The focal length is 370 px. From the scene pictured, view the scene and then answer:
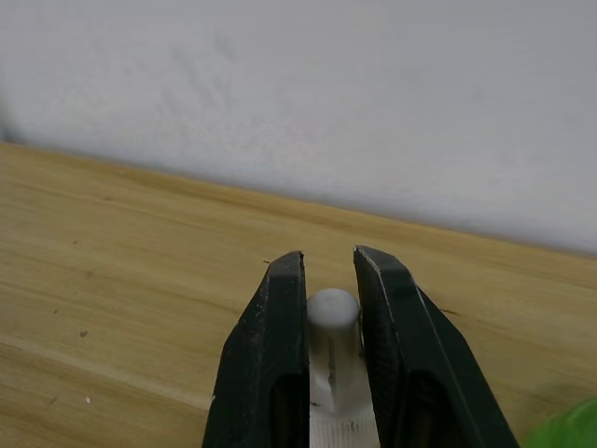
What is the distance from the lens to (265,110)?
292 millimetres

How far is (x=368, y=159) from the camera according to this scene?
11.74 inches

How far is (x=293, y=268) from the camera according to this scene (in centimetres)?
8.1

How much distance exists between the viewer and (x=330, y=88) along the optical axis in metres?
0.266

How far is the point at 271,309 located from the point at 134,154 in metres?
0.346

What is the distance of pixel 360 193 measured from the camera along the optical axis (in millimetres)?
326

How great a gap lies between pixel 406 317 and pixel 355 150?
0.242 metres

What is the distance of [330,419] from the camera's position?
9.1 centimetres

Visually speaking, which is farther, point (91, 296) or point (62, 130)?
point (62, 130)

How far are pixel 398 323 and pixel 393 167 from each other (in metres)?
0.247

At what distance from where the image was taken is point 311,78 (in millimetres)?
265

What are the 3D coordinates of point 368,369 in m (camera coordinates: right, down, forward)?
(0.015, 0.032, 0.079)

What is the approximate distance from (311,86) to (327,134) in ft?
0.136

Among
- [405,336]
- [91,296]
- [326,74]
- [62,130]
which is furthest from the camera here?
[62,130]

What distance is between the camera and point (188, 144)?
336 mm

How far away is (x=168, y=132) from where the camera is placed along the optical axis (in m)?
0.331

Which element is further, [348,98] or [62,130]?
[62,130]

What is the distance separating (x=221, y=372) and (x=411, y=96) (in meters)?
0.243

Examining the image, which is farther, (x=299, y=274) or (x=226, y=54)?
(x=226, y=54)

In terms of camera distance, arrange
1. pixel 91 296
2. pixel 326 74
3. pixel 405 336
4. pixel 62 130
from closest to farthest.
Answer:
pixel 405 336 < pixel 91 296 < pixel 326 74 < pixel 62 130

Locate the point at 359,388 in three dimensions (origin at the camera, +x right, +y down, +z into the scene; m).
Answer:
(0.015, 0.041, 0.088)

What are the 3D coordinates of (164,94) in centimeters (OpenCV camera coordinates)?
(-11.4, -10.8, 30.5)

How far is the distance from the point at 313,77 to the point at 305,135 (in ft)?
0.160
